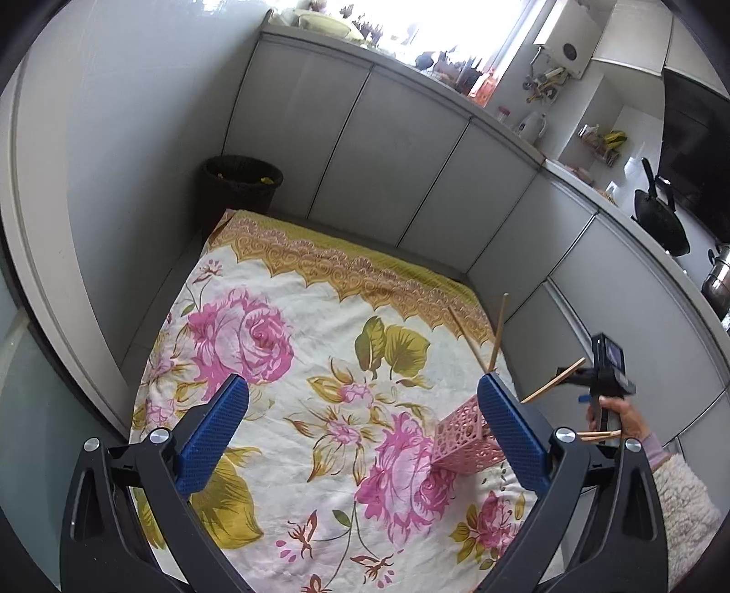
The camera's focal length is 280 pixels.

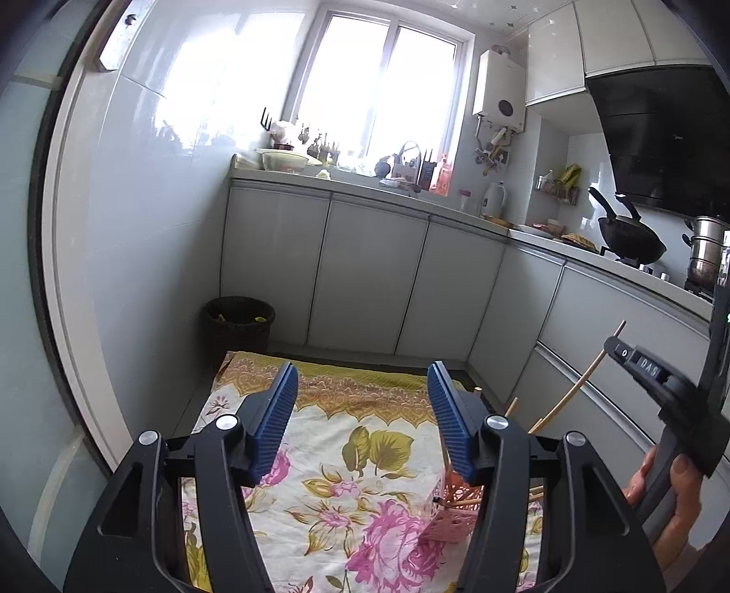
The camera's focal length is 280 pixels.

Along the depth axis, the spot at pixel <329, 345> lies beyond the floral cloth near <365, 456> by 77.5 centimetres.
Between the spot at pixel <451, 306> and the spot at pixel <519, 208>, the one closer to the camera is the spot at pixel <451, 306>.
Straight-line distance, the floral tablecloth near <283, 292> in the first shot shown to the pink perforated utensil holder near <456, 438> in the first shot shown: 31.6 centimetres.
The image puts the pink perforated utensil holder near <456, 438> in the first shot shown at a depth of 29.7 centimetres.
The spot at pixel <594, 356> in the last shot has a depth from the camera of 63.3 centimetres.
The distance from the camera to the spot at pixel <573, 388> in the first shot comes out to 66.5 centimetres.
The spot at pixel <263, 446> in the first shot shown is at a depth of 25.2 centimetres.
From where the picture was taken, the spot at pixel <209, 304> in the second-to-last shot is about 33.8 centimetres away.
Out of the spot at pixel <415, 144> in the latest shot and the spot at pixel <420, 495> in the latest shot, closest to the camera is the spot at pixel <420, 495> in the latest shot.
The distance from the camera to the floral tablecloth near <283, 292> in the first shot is 41.4 centimetres.
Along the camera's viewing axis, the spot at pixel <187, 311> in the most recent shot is 75.1 centimetres out.
